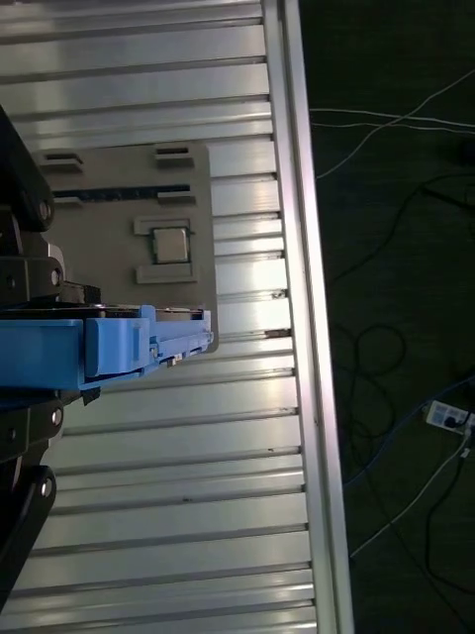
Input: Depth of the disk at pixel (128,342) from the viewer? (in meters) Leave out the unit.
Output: 0.123
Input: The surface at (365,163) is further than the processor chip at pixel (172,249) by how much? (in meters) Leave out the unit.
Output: 0.871
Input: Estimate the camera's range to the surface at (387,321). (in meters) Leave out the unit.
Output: 1.248
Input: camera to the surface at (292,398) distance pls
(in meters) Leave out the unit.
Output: 0.401
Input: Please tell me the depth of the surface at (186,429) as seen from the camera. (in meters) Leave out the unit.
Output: 0.399
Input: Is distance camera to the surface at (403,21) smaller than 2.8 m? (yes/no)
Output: yes
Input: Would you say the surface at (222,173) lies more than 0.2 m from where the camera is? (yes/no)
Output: yes
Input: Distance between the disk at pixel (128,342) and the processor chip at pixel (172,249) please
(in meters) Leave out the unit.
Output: 0.267
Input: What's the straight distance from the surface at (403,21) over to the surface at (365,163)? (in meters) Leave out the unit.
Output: 0.483
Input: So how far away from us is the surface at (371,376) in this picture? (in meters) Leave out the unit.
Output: 1.248
